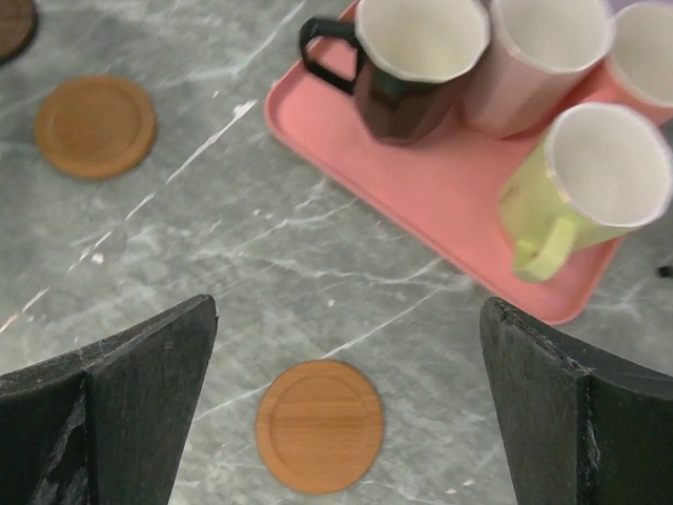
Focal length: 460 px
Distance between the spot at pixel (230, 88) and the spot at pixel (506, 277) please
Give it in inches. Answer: 11 inches or so.
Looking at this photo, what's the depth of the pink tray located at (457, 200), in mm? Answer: The depth is 374 millimetres.
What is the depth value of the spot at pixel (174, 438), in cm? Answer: Around 12 centimetres.
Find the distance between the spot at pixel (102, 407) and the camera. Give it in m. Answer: 0.09 metres, roughly.
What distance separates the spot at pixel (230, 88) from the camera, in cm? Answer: 39 centimetres.
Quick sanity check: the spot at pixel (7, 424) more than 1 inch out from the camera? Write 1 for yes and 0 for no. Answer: 1
